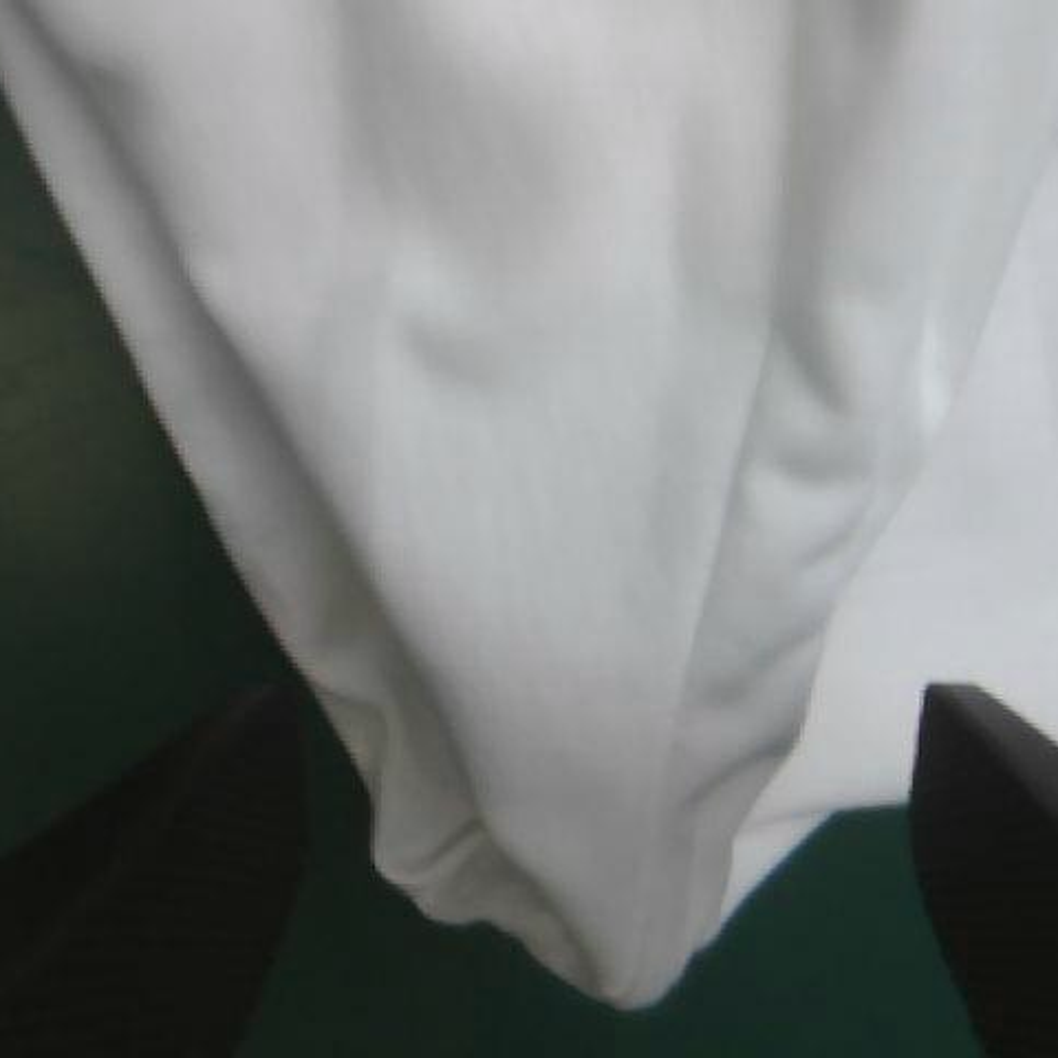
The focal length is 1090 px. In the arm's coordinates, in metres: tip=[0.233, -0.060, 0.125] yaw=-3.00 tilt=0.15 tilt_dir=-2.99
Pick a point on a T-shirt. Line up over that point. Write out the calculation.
T-shirt: at (616, 483)
Spot straight below the gripper: (607, 710)
Offset right in the image ≈ 0.004 m
Offset up in the image ≈ 0.025 m
Image right, in the arm's axes = (cos(yaw), sin(yaw)) = (cos(-3.00), sin(-3.00)) = (-0.990, -0.141)
Image up, in the arm's axes = (-sin(yaw), cos(yaw)) = (0.141, -0.990)
Move = offset right * image right + offset up * image up = 0.004 * (-0.990, -0.141) + 0.025 * (0.141, -0.990) = (0.000, -0.025) m
Goal = tip + move = (0.233, -0.060) + (0.000, -0.025) = (0.233, -0.085) m
Length of the move = sqrt(0.000^2 + (-0.025)^2) = 0.025 m
Already lined up (within 0.02 m)? 0.025 >= 0.02, so no
